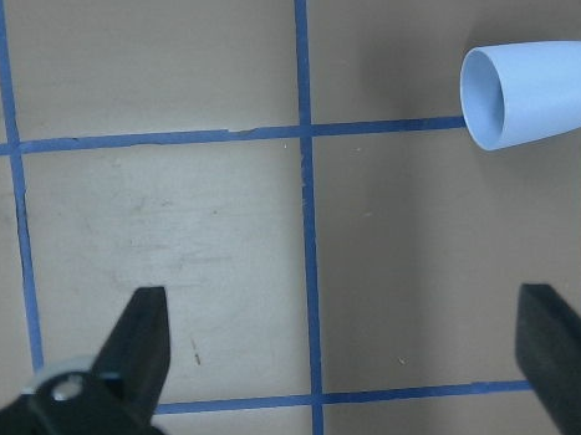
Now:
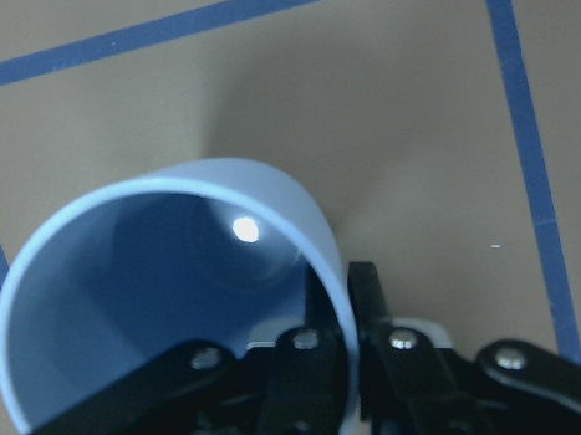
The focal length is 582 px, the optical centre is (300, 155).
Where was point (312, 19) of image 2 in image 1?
out of view
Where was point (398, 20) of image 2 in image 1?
out of view
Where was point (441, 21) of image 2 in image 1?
out of view
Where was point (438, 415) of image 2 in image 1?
on the gripper
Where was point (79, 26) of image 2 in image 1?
out of view
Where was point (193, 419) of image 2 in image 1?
on the gripper
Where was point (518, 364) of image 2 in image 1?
on the gripper
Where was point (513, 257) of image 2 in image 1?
out of view
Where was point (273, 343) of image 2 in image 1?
on the gripper
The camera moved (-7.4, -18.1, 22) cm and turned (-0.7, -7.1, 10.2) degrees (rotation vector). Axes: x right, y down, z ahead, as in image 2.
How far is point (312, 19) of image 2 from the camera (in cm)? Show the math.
Same point in image 1: out of view, so can't triangulate
Depth ≈ 24.0 cm
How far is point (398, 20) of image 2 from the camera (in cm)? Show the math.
Same point in image 1: out of view, so can't triangulate
Depth ≈ 23.8 cm
